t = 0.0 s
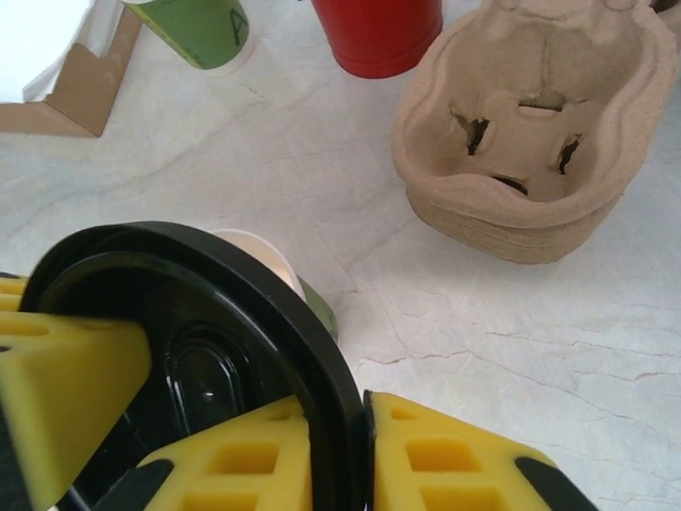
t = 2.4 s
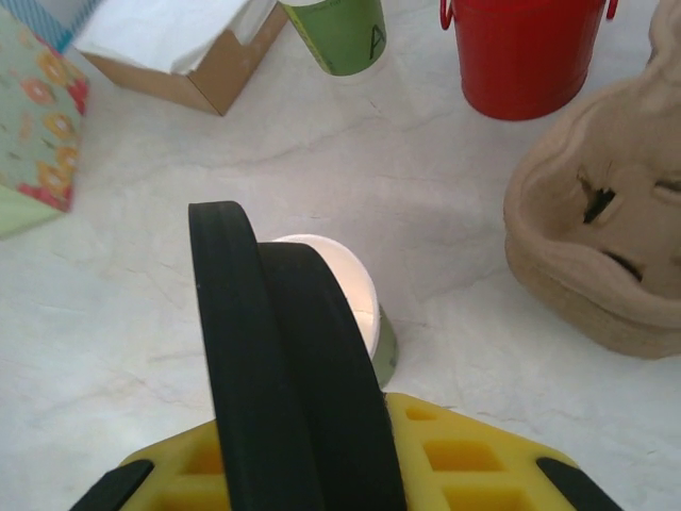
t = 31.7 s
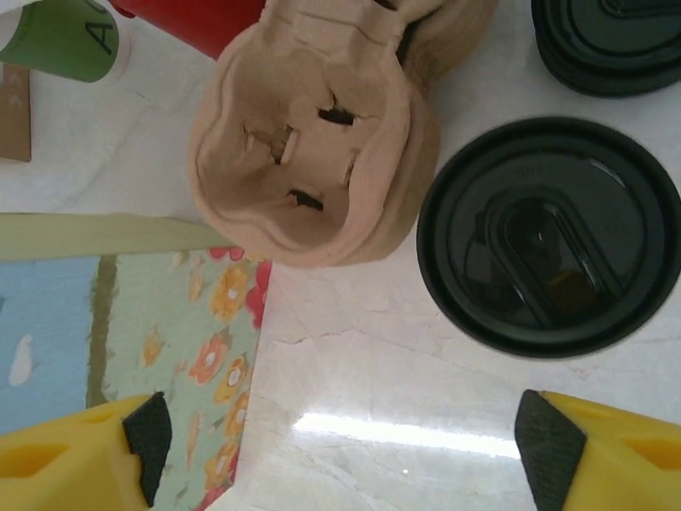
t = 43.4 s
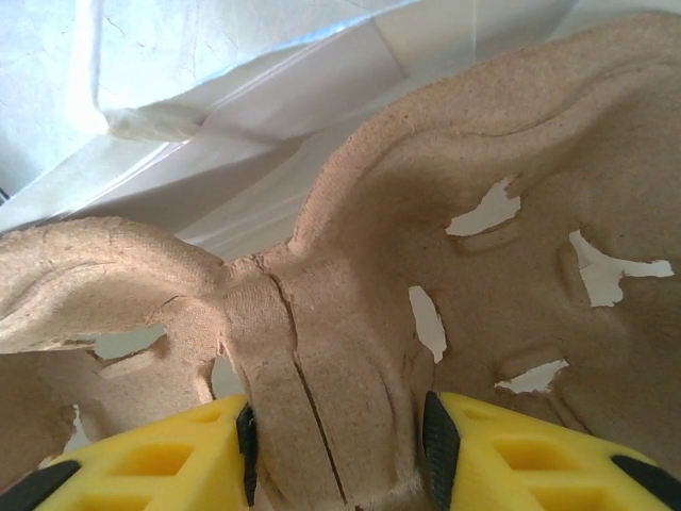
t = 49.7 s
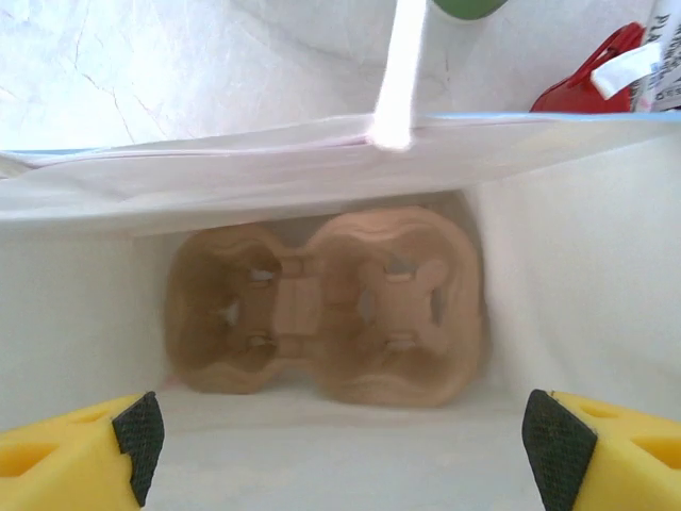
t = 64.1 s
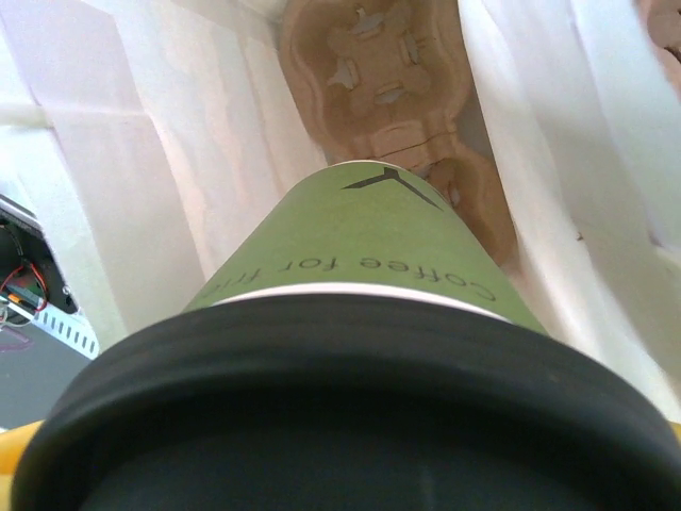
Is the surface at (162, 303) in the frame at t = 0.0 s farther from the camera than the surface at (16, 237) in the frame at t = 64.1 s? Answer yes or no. no
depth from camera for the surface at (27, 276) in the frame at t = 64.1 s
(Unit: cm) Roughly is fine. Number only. 46
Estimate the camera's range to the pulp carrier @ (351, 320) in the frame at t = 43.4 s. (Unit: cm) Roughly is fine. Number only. 8
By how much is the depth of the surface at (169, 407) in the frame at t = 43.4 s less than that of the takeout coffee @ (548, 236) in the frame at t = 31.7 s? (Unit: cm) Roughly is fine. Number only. 3
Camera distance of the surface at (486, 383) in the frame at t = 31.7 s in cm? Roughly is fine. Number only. 27
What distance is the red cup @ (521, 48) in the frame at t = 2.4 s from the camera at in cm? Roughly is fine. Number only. 26
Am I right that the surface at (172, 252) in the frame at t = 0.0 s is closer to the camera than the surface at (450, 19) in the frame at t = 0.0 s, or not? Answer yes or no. yes
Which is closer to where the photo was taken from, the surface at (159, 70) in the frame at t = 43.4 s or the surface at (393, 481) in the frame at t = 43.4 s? surface at (393, 481) in the frame at t = 43.4 s
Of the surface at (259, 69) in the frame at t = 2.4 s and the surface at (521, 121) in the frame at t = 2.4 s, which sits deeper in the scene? surface at (259, 69) in the frame at t = 2.4 s
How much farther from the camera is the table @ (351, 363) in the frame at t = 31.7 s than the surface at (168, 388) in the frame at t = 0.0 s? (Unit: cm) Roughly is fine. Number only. 19
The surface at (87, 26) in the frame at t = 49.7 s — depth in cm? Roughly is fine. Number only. 31
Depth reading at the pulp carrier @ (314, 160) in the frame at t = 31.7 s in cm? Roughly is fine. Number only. 23
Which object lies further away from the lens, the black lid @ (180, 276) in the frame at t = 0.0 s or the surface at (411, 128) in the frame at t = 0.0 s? surface at (411, 128) in the frame at t = 0.0 s
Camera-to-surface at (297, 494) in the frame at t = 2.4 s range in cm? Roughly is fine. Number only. 4
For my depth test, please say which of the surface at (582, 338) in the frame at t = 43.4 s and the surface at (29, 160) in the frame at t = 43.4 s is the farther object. surface at (29, 160) in the frame at t = 43.4 s
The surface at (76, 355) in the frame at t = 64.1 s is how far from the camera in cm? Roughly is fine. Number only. 49
